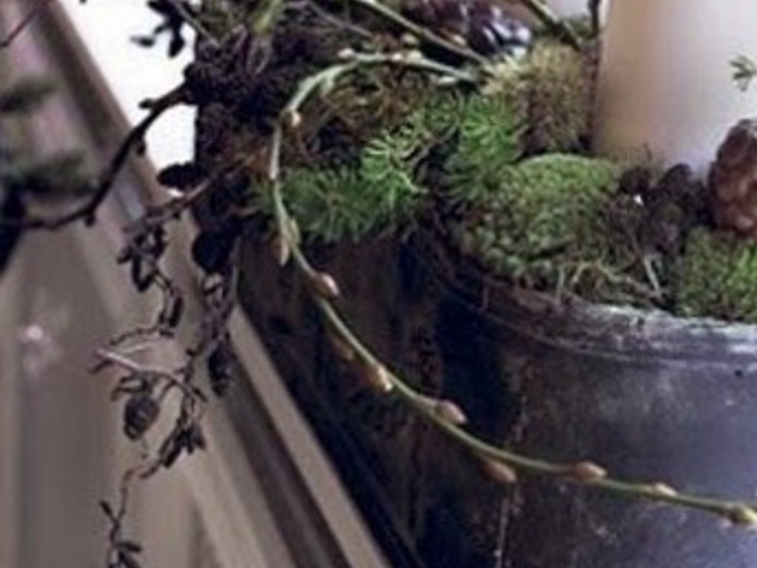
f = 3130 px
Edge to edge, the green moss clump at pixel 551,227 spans 6 centimetres.
